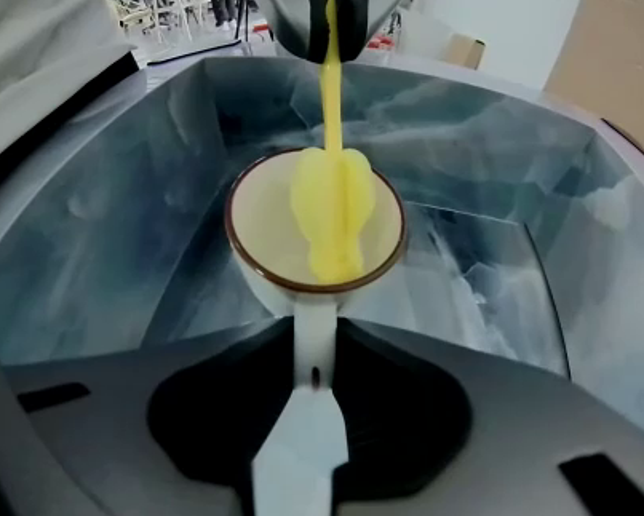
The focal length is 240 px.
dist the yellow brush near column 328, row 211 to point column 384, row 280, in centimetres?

The yellow brush near column 328, row 211 and point column 384, row 280 are 11.1 centimetres apart.

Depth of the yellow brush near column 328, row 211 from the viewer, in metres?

The camera is separated from the yellow brush near column 328, row 211 by 0.105 metres.

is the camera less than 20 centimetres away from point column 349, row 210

yes

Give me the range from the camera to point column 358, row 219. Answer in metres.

In this image, the depth of point column 358, row 219 is roughly 0.108 metres.

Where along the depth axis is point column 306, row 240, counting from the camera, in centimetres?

The distance from the camera to point column 306, row 240 is 11.2 centimetres.

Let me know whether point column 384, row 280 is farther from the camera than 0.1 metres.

yes

